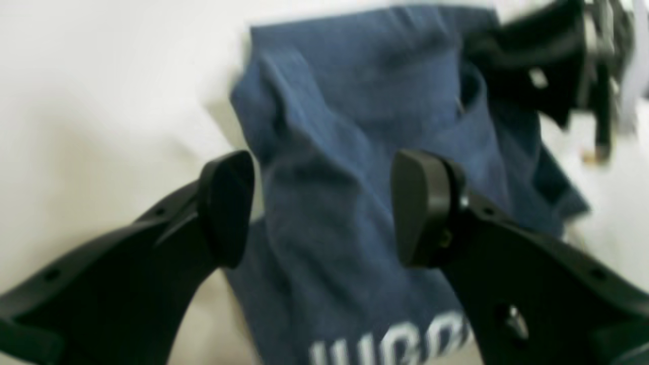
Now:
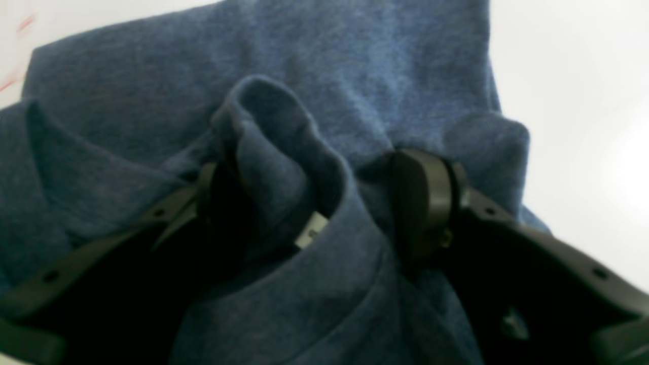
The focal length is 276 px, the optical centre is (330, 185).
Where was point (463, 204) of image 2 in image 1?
on the gripper
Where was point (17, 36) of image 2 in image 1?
out of view
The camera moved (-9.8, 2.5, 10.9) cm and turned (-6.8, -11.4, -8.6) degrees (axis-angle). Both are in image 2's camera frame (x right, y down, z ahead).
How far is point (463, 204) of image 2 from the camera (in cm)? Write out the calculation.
In image 1: it moves with the camera, so can't triangulate
Depth by eye ≈ 7.5 cm
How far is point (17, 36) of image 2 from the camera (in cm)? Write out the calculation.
In image 1: out of view, so can't triangulate
Depth by eye ≈ 15.2 cm
